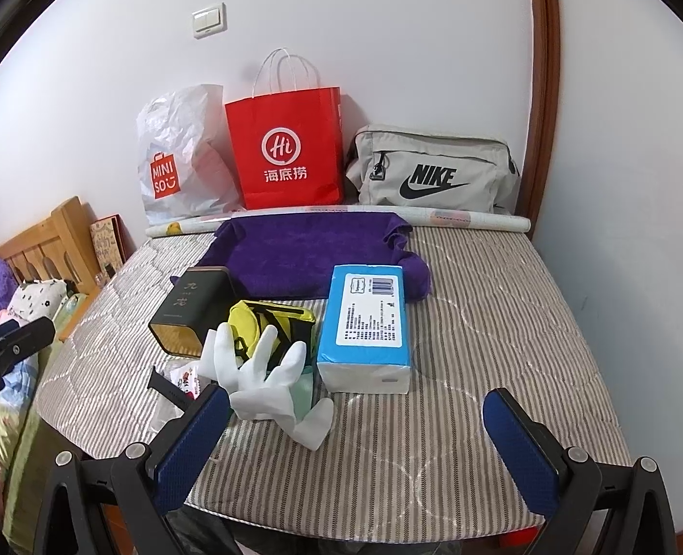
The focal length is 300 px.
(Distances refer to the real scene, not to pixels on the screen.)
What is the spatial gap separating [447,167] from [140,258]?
2.316 feet

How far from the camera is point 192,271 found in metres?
0.40

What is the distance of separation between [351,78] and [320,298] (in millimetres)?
522

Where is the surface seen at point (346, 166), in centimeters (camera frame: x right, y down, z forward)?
(0.9, -25.9, 66.4)

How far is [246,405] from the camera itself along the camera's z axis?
0.23 m

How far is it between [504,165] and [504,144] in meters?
0.05

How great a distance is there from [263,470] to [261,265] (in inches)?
13.22

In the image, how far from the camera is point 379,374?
274mm

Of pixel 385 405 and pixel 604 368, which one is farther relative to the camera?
pixel 604 368

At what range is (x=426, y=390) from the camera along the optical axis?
0.30m

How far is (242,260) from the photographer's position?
520 millimetres

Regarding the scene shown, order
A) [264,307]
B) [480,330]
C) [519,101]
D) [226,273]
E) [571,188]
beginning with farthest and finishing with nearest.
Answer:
1. [519,101]
2. [571,188]
3. [226,273]
4. [480,330]
5. [264,307]

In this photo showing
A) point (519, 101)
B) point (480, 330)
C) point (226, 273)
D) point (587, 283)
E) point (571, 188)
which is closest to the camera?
point (480, 330)

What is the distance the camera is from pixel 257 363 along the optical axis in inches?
10.26

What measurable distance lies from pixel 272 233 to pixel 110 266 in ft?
2.03

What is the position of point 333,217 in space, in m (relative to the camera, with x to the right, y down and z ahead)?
(-0.015, -0.116, 0.571)

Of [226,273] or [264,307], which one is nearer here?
[264,307]

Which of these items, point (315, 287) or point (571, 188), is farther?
point (571, 188)

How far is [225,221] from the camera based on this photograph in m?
0.58

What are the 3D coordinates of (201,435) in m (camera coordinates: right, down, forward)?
(-0.047, 0.050, 0.079)

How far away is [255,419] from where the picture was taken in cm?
25.6

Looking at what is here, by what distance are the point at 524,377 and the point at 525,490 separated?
293 mm

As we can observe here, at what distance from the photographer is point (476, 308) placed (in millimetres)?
397
